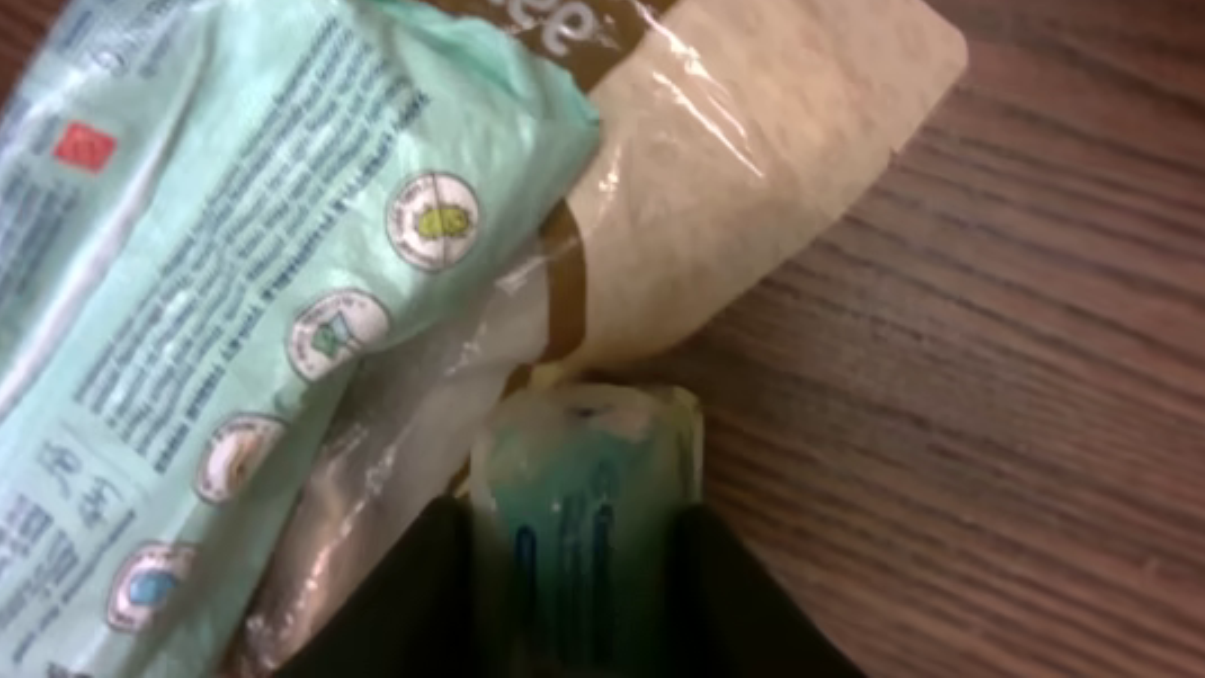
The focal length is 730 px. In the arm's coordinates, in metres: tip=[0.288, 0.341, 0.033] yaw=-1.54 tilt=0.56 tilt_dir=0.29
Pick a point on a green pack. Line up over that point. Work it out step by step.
Green pack: pixel (275, 163)
Going straight down, the gripper lands at: (591, 536)
Gap right in the picture ~ -0.040 m
Gap up in the picture ~ 0.048 m
Picture right, in the arm's axes = (cos(yaw), sin(yaw)) = (cos(-1.54), sin(-1.54)) = (0.031, -1.000)
Picture up, in the arm's axes = (-sin(yaw), cos(yaw)) = (1.000, 0.031)
Move = gap right * picture right + gap up * picture up = -0.040 * (0.031, -1.000) + 0.048 * (1.000, 0.031) = (0.047, 0.041) m
New position = tip + move = (0.288, 0.341) + (0.047, 0.041) = (0.335, 0.382) m
Distance to move = sqrt(0.047**2 + 0.041**2) = 0.062 m
Lined up before moving (within 0.02 m)? 0.062 >= 0.02, so no
